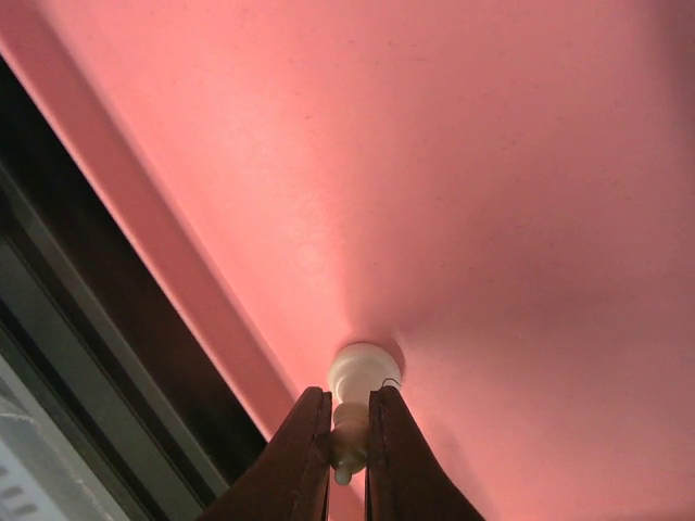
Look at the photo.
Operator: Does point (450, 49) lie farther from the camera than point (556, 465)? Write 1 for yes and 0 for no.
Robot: 0
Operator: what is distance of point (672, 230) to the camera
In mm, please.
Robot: 87 millimeters.
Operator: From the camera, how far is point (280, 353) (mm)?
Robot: 122 millimeters.
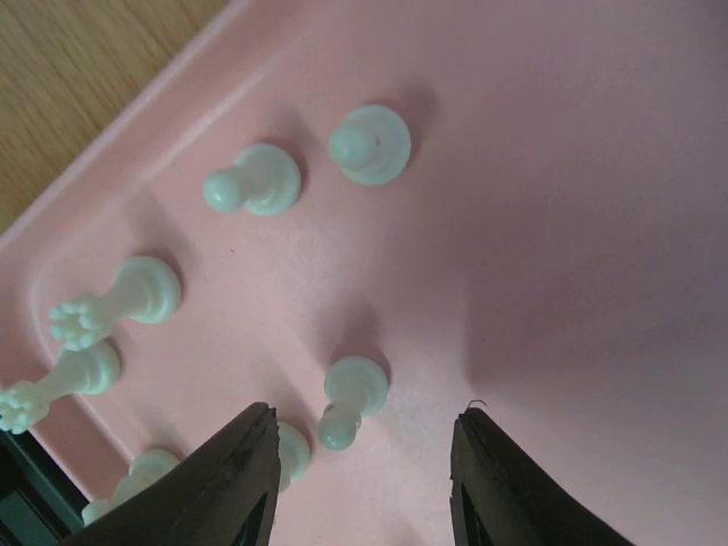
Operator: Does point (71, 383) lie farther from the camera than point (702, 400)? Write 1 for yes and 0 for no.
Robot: 1
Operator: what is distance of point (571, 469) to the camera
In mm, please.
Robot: 107 millimeters.
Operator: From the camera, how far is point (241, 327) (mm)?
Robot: 115 millimeters.
